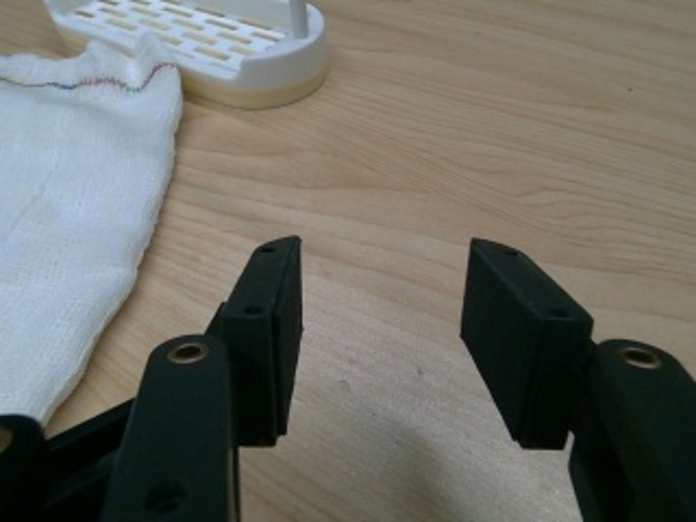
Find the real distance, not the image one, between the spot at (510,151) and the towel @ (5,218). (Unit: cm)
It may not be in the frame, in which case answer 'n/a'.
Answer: Estimated: 20.1 centimeters.
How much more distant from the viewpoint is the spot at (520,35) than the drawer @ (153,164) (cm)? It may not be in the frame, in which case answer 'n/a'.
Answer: n/a
